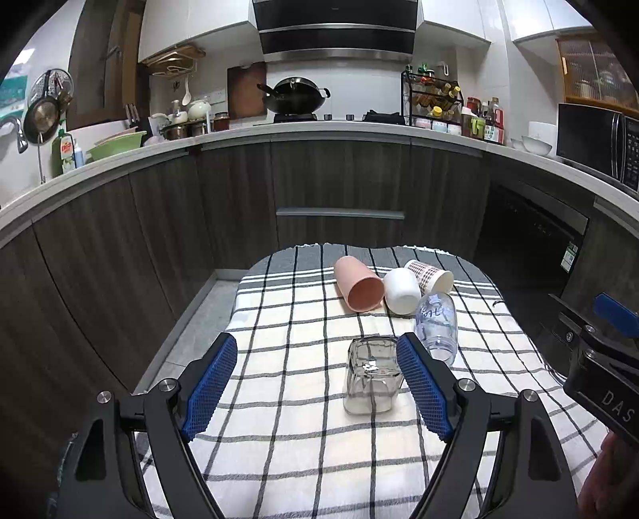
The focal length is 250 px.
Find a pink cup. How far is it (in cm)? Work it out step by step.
Position in the image: (369, 292)
Edges: (340, 291), (374, 274)
Apparent size = sqrt((374 - 340)^2 + (291 - 274)^2) = 38 px
Physical size: about 6.8 cm
Distance = focal length * physical size / apparent size = 250 * 6.8 / 38 = 44.7 cm
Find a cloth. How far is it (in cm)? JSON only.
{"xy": [280, 449], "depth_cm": 22.9}
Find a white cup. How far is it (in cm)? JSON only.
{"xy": [402, 292], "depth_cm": 40.2}
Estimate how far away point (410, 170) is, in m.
0.951
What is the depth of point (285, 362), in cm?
34.8
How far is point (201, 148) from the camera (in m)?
0.970
